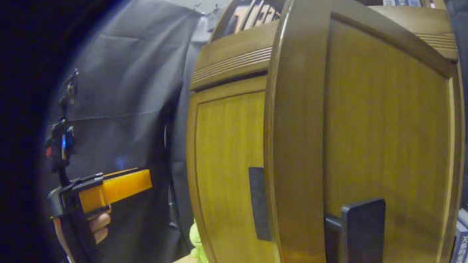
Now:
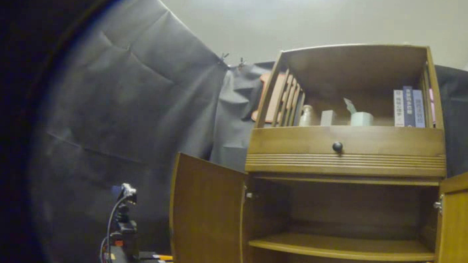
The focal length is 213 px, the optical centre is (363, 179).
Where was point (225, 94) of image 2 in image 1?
[197, 36]
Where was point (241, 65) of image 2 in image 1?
[216, 10]
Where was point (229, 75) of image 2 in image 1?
[203, 20]
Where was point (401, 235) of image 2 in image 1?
hidden
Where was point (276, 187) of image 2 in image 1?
hidden
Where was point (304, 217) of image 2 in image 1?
hidden
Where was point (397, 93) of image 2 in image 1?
out of view
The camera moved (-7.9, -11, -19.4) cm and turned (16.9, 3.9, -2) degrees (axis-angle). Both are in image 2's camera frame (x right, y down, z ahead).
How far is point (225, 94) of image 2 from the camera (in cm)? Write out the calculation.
Same point in image 1: (197, 36)
Lens distortion: too large to triangulate
Estimated depth ≈ 91.9 cm
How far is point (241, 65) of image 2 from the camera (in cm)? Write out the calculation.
Same point in image 1: (216, 10)
Lens distortion: too large to triangulate
Estimated depth ≈ 100.1 cm
